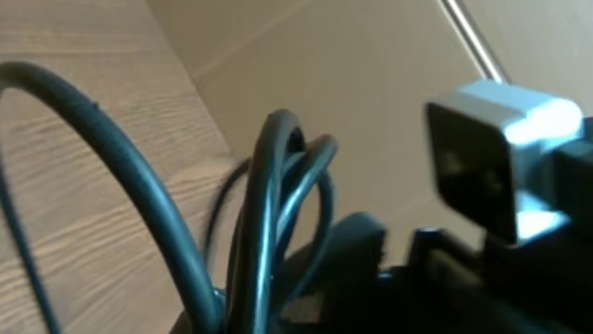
the spot at pixel column 363, row 100 or the spot at pixel column 15, row 271 farther away: spot at pixel column 363, row 100
the spot at pixel column 4, row 247 camera depth (metres): 0.447
the spot at pixel column 159, row 161 depth from viewpoint (metres): 0.733
spatial distance the spot at pixel column 363, row 100 to the spot at pixel column 545, row 324 (metres): 0.732
direct distance the spot at pixel column 277, row 138–the spot at pixel column 300, row 281 (metres): 0.120
the spot at pixel column 300, row 281 camera distance (metres): 0.205
the spot at pixel column 277, row 138 depth estimate (metres): 0.096
the spot at pixel column 15, row 271 → the spot at pixel column 159, row 161 length (metres): 0.308
